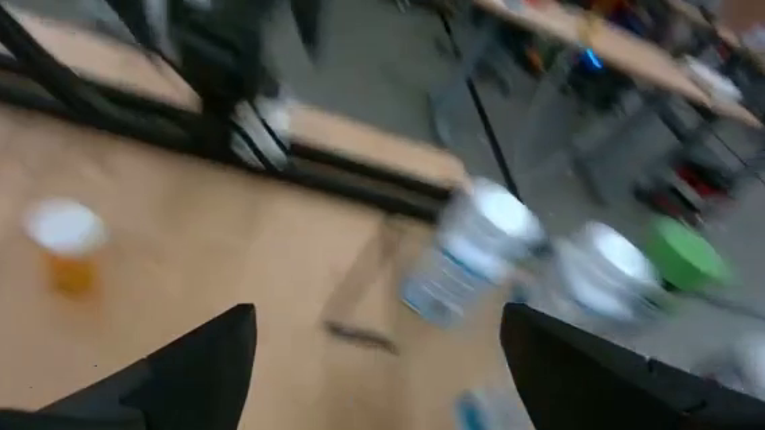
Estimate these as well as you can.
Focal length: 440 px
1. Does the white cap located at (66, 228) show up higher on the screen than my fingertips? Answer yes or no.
Yes
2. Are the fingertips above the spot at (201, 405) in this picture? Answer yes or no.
Yes
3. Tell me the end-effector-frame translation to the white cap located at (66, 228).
Left by 8.2 in; down by 1.7 in; forward by 8.0 in
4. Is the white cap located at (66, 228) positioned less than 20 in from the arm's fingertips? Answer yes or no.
Yes
